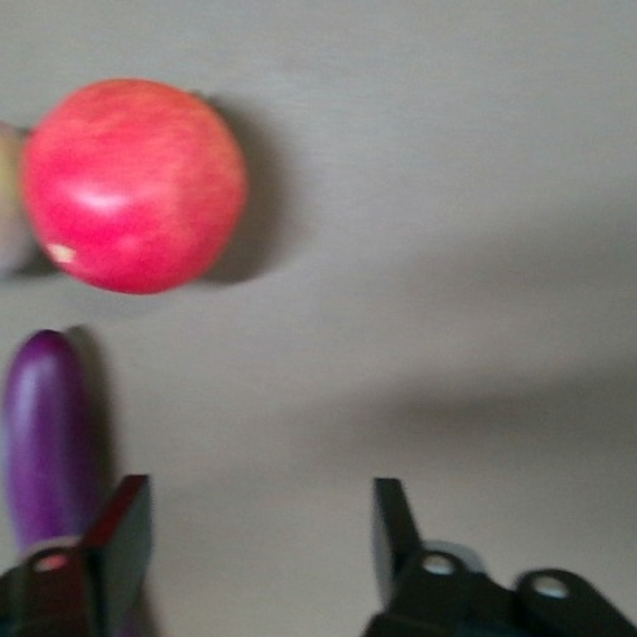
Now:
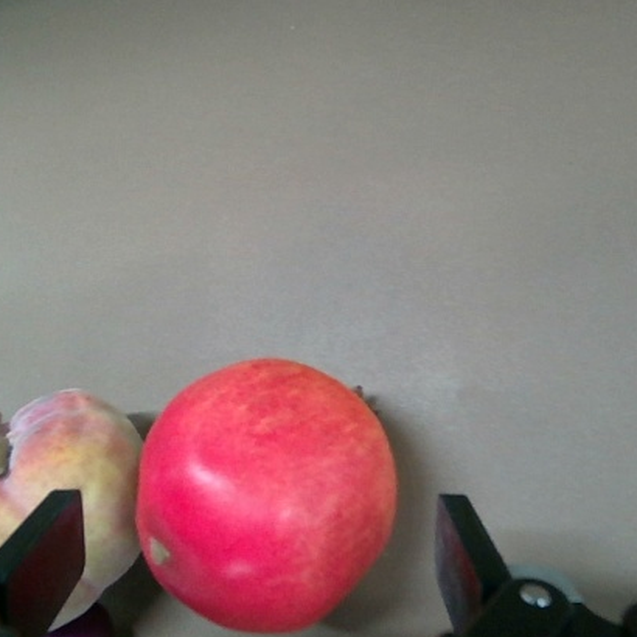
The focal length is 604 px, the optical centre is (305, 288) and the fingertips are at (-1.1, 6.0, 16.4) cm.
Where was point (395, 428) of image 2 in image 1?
[238, 118]
